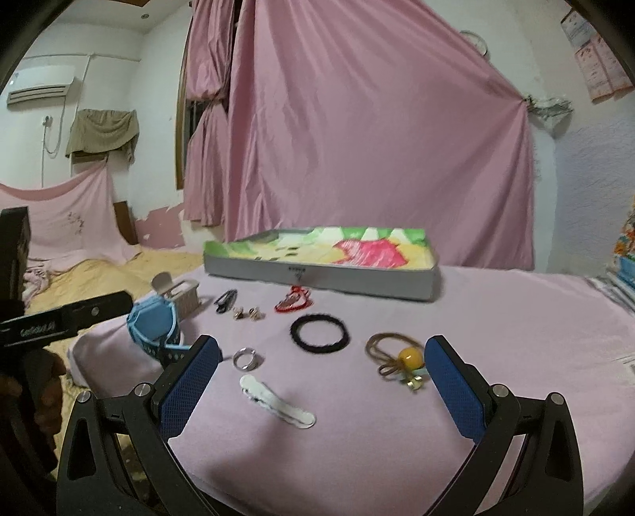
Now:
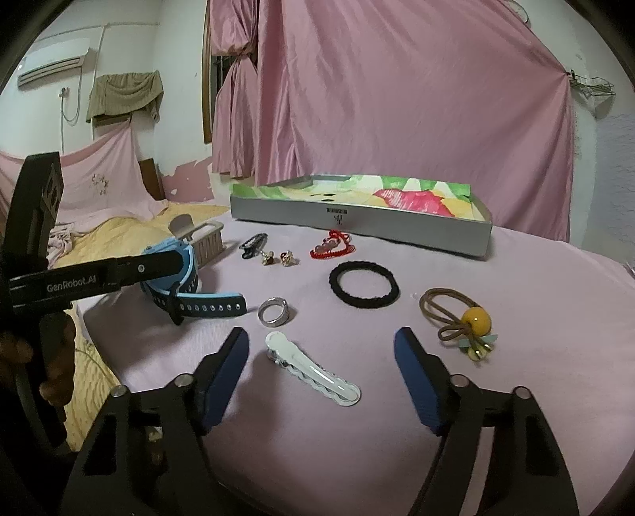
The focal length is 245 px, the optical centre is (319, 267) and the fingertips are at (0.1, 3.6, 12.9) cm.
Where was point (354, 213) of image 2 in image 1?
[312, 271]
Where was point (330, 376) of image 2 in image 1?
[291, 407]
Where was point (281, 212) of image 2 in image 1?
[249, 269]
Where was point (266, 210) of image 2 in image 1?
[236, 268]
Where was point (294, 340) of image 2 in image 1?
[262, 381]
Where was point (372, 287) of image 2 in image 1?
[326, 335]
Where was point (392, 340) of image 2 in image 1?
[342, 377]
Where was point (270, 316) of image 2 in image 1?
[242, 363]
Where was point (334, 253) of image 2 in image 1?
[295, 307]
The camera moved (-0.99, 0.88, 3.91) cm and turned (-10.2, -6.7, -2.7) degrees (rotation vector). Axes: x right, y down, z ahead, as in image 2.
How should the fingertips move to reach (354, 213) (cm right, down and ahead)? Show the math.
Same point in image 1: (312, 271)
Lens distortion: too large to triangulate
Depth ≈ 24.8 cm
Right of the camera ≈ 3.7 cm
Down from the camera ≈ -5.7 cm
Offset = (right, down, depth) − fingertips = (3.7, -5.7, 24.8) − (0.1, 3.6, 12.9) = (3.6, -9.3, 11.9) cm
Between the fingers? no
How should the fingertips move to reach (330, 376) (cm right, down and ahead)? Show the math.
Same point in image 1: (291, 407)
Lens distortion: too large to triangulate
Depth ≈ 11.2 cm
Right of the camera ≈ 0.6 cm
Down from the camera ≈ 5.4 cm
Offset = (right, down, depth) − fingertips = (0.6, 5.4, 11.2) − (0.1, 3.6, 12.9) = (0.5, 1.8, -1.7) cm
Between the fingers? maybe
